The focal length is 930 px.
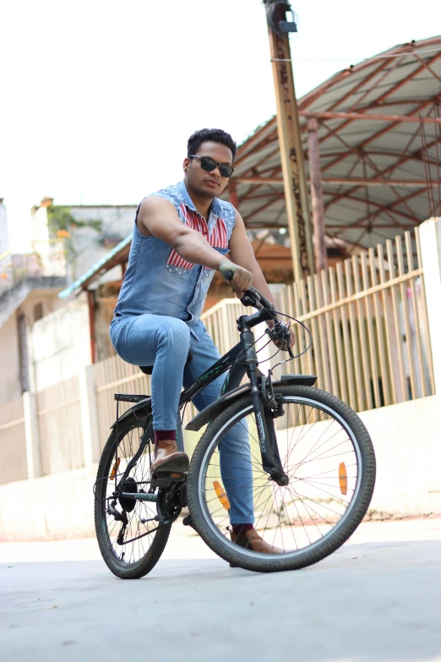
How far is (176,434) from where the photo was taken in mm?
3738

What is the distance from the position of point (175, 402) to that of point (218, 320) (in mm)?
6491

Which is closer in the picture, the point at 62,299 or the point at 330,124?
the point at 330,124

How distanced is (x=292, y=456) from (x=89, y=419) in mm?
5011

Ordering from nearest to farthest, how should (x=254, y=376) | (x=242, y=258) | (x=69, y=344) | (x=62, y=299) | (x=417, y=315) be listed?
(x=254, y=376) < (x=242, y=258) < (x=417, y=315) < (x=69, y=344) < (x=62, y=299)

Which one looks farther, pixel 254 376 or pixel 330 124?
pixel 330 124

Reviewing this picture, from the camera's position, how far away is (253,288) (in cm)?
359

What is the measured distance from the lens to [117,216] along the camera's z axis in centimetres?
2630

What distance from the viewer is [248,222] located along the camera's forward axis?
20.6 m

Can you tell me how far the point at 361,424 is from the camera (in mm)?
3270

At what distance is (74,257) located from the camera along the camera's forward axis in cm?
2600

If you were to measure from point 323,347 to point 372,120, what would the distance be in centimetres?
813

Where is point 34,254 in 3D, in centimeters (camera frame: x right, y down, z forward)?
(-530, -219, 2655)

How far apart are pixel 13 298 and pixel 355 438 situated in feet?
76.4

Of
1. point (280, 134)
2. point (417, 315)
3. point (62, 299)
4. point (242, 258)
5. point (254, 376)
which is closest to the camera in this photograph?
point (254, 376)

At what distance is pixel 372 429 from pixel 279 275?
15.1 meters

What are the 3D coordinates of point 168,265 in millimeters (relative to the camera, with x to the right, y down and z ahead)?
(-216, -274, 3881)

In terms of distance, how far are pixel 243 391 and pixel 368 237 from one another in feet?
64.6

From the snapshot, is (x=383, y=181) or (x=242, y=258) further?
(x=383, y=181)

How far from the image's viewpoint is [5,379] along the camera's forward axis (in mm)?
26344

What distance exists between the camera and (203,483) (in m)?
3.44

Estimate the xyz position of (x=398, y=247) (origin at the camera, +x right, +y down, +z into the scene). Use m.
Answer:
(1.37, -0.65, 7.20)

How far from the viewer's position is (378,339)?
25.4 feet
